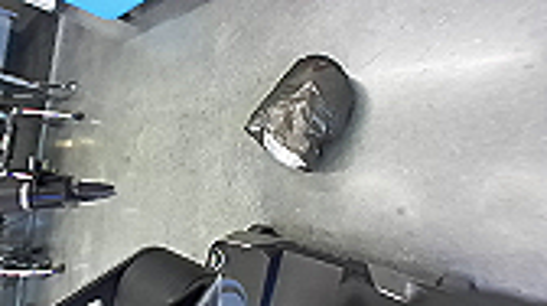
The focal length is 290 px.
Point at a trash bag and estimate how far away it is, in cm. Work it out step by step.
Pixel: (297, 118)
Edge pixels: (276, 88), (336, 133)
Size in the image = √((336 - 276)² + (133 - 88)²) = 75 px
True size ≈ 22.8 cm
Depth = focal length · true size / size in the image = 290 · 22.8 / 75 = 88.2 cm
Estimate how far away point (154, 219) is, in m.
1.531
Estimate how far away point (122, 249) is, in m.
1.685
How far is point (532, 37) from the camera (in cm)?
71.2
